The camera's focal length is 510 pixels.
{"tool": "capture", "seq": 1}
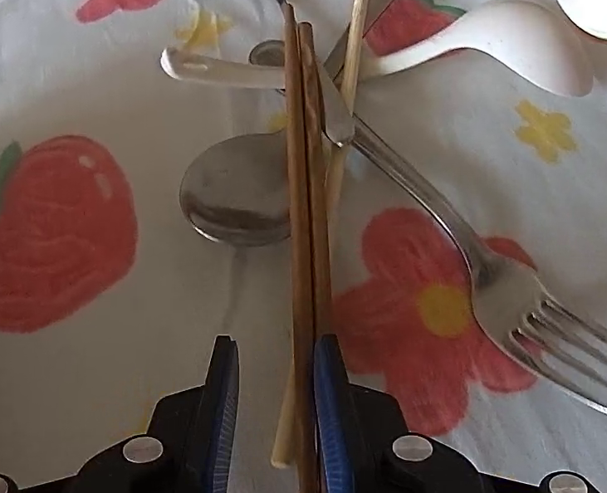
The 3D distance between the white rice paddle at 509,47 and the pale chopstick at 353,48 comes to 5.8 centimetres.
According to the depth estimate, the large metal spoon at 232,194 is 15.2 centimetres from the camera.
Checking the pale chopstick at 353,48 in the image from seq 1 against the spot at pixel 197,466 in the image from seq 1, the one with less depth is the spot at pixel 197,466 in the image from seq 1.
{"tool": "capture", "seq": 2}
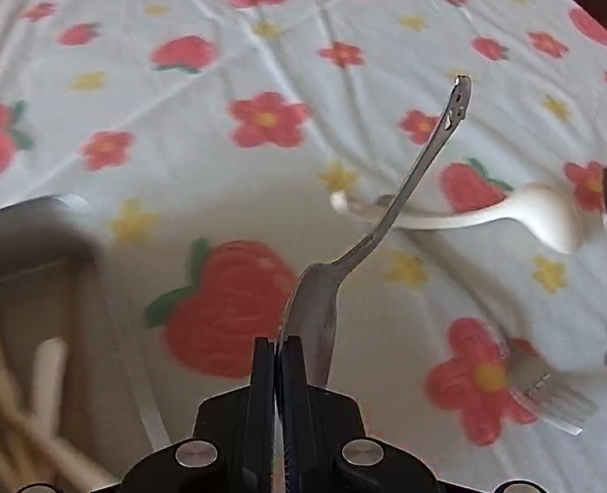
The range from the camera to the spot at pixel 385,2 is 43.8 centimetres.
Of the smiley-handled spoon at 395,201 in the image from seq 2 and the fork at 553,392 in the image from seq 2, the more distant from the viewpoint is the smiley-handled spoon.
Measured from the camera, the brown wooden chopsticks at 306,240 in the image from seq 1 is 14.4 centimetres away.
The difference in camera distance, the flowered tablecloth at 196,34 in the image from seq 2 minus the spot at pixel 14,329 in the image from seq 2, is 14.7 centimetres.
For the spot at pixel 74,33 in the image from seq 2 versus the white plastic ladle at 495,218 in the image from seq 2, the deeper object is the spot at pixel 74,33 in the image from seq 2.
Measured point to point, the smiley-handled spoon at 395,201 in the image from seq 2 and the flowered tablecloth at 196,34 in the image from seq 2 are 22.0 centimetres apart.
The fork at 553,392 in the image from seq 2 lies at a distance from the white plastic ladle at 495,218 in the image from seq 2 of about 11.0 centimetres.
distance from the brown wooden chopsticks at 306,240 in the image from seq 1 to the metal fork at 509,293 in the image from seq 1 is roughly 6.4 centimetres
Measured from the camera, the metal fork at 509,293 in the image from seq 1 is 14.7 centimetres away.
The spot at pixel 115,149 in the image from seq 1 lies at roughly 17.8 centimetres from the camera.
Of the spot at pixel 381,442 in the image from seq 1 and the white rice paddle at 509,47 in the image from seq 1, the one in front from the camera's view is the spot at pixel 381,442 in the image from seq 1.
